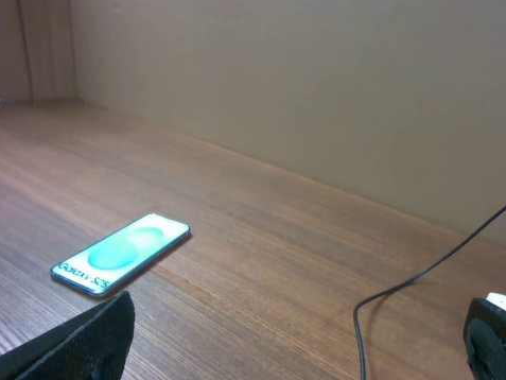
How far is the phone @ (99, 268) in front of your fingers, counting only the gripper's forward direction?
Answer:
215 mm
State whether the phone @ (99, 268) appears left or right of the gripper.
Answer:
Left
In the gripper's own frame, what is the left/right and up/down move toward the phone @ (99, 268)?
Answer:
Left: 210 mm, down: 151 mm
